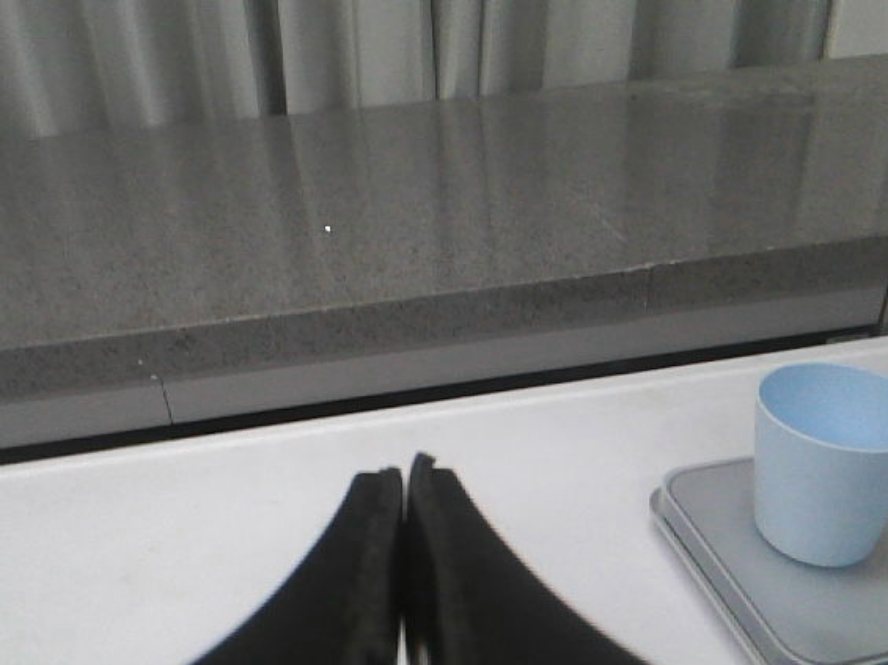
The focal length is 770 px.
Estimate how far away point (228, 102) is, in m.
1.094
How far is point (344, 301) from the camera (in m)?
0.564
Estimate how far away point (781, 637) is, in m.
0.365
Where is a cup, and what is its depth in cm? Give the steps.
Position in the image: (830, 420)
Edge pixels: (829, 363), (829, 566)
Span in pixels = 566 - 363 = 203 px
Physical span ≈ 10.2 cm
Depth = focal length * physical span / span in pixels = 770 * 10.2 / 203 = 38.7 cm
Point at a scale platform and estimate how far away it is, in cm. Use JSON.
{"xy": [822, 629], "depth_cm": 36.7}
